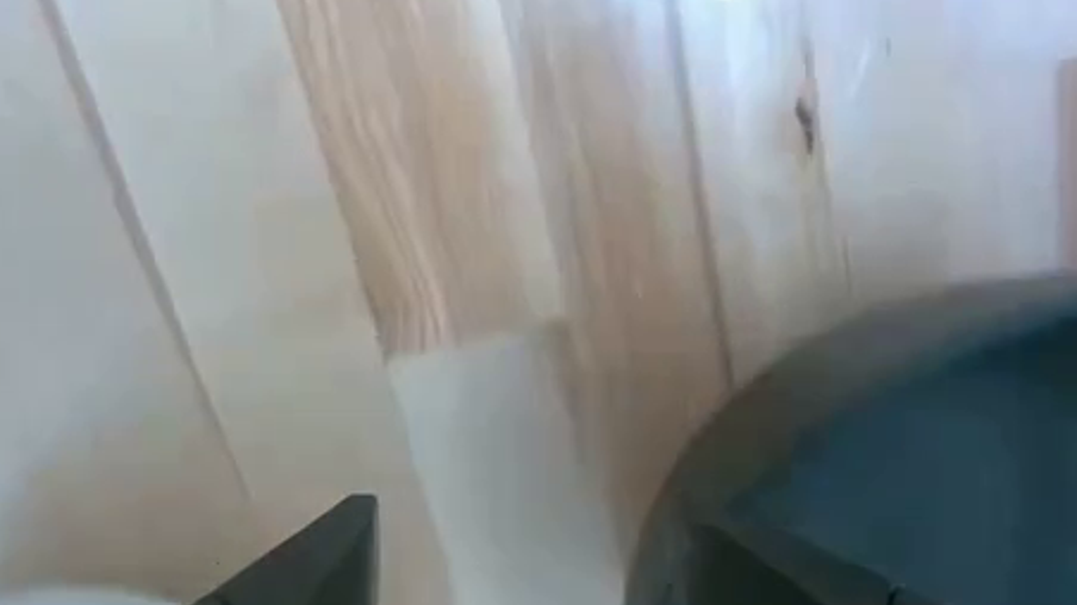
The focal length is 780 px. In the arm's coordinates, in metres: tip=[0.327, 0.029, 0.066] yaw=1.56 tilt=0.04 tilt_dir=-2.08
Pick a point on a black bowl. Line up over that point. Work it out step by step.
Black bowl: at (973, 434)
Spot straight below the gripper: (505, 354)
Error right in the picture ~ 0.108 m
Error up in the picture ~ -0.016 m
Picture right, in the arm's axes = (cos(yaw), sin(yaw)) = (cos(1.56), sin(1.56)) = (0.011, 1.000)
Picture up, in the arm's axes = (-sin(yaw), cos(yaw)) = (-1.000, 0.011)
Move = error right * picture right + error up * picture up = 0.108 * (0.011, 1.000) + (-0.016) * (-1.000, 0.011) = (0.017, 0.108) m
Target = tip + move = (0.327, 0.029) + (0.017, 0.108) = (0.344, 0.137) m
Length of the move = sqrt(0.017**2 + 0.108**2) = 0.109 m
Lined up already (within 0.02 m)? 0.109 >= 0.02, so no
